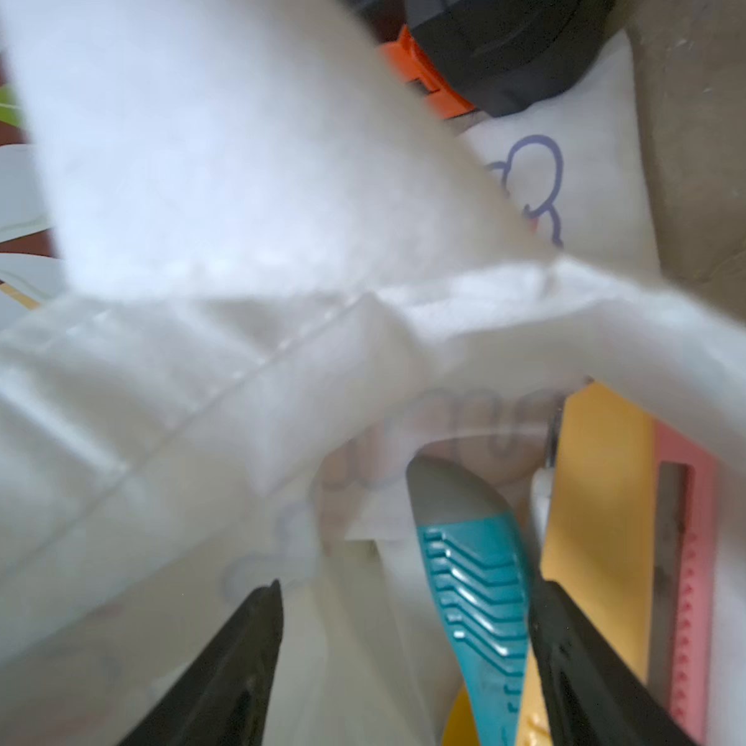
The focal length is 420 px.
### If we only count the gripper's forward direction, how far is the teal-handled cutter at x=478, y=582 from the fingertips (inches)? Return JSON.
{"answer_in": 1.1}

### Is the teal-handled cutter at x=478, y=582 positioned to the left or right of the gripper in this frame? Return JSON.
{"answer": "right"}

